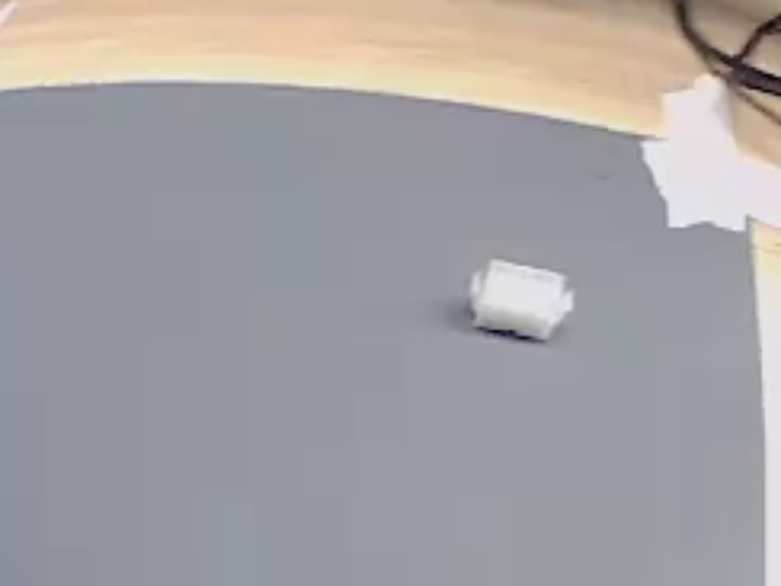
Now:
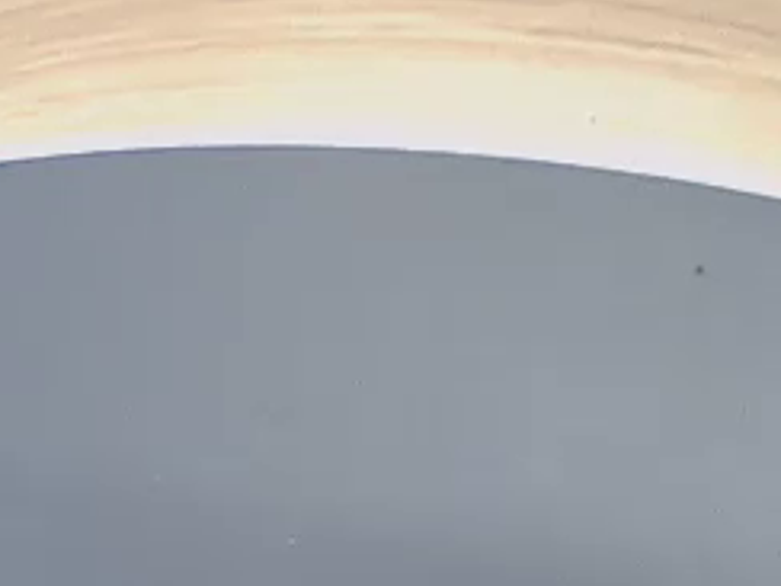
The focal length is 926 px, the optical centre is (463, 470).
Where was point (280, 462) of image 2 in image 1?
[302, 184]
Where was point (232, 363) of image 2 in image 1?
[283, 153]
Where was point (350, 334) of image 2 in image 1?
[335, 146]
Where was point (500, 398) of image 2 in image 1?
[395, 166]
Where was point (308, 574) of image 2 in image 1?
[311, 220]
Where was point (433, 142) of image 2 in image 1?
[372, 91]
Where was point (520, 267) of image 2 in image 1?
[405, 129]
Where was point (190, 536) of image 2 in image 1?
[257, 209]
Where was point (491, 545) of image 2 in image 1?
[390, 211]
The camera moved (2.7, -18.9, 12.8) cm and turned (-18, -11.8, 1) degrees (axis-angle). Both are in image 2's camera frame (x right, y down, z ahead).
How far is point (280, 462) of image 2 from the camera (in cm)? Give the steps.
In image 1: (302, 184)
Lens distortion: too large to triangulate
Estimated depth ≈ 13.6 cm
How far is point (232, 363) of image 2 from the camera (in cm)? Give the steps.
In image 1: (283, 153)
Lens distortion: too large to triangulate
Estimated depth ≈ 13.7 cm
